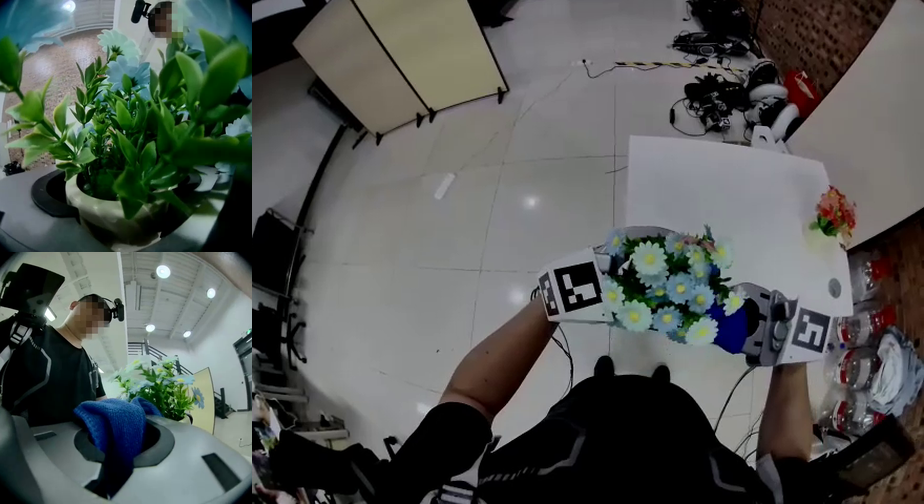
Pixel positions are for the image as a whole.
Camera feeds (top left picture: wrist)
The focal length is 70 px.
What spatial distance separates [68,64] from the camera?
1355mm

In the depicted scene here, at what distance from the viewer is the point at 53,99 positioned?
127.0 centimetres

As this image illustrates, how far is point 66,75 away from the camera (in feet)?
4.423

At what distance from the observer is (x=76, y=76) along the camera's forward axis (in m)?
1.405

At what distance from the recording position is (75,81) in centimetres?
139.7
